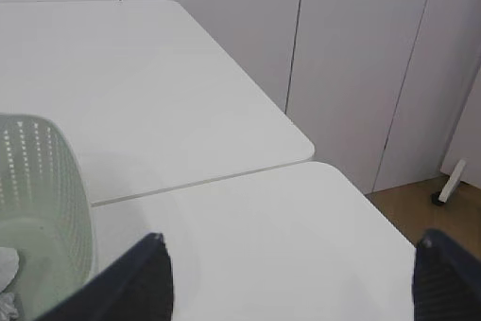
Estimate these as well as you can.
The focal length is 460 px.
### Along the direction of approach, how far does the basket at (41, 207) lie ahead of the tips? A rough figure will do.
Around 242 mm.

### How far sideways must you move the gripper to be aligned with the basket? A rough figure will do.
Left 206 mm.

